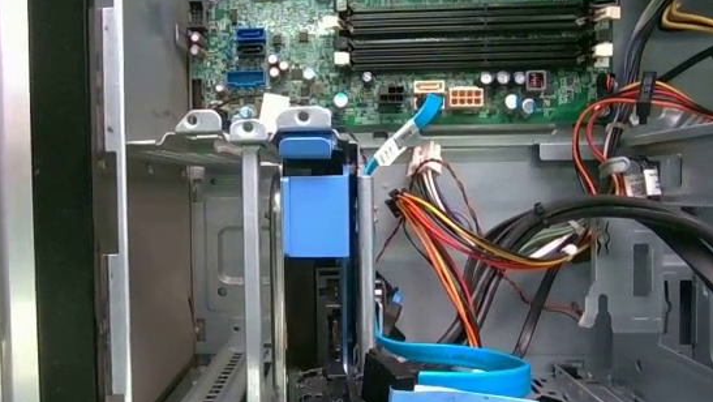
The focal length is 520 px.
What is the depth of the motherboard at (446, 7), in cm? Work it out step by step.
True size ≈ 23.0 cm
Edge pixels: (189, 7), (598, 7)
Size in the image = 598 - 189 = 409 px
Depth = focal length * true size / size in the image = 520 * 23.0 / 409 = 29.2 cm
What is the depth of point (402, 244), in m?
0.32
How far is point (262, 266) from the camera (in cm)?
17.5
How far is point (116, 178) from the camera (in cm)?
16.2
